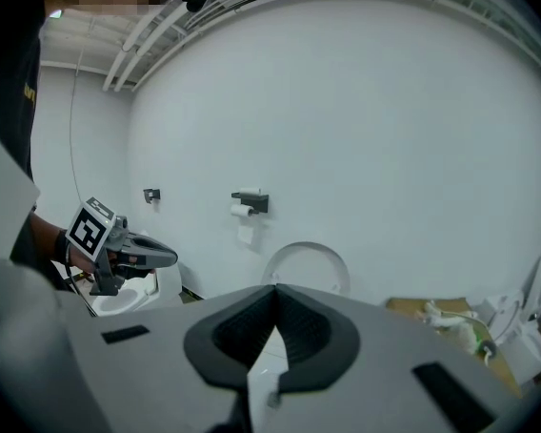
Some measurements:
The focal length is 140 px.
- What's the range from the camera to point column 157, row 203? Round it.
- About 1.19 meters
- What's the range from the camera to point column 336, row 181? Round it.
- About 0.57 meters
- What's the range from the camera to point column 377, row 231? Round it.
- About 0.53 meters
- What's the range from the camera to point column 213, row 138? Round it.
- About 0.77 meters
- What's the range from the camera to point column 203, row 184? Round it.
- About 0.87 meters
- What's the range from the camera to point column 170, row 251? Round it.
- About 0.24 meters
